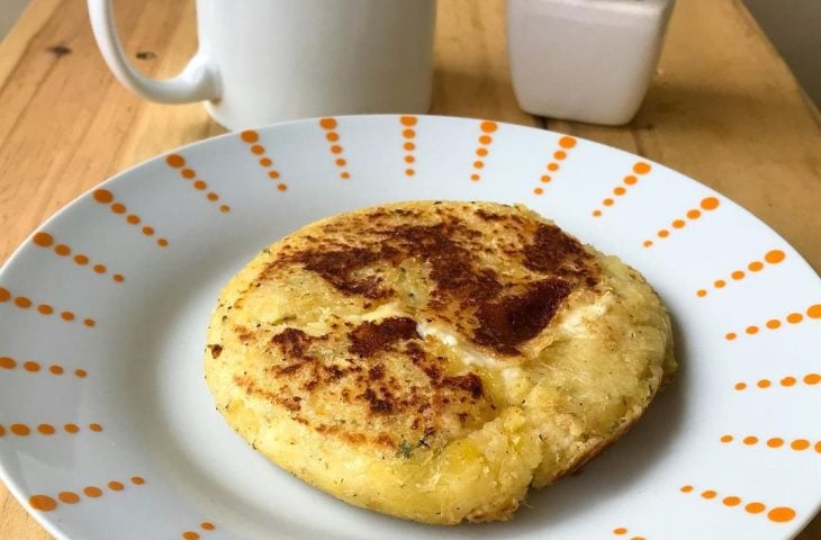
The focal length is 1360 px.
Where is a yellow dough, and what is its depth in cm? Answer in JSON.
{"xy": [434, 357], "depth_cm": 32.6}
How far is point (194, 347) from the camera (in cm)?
36.4
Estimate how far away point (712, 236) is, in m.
0.38
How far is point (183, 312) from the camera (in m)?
0.37
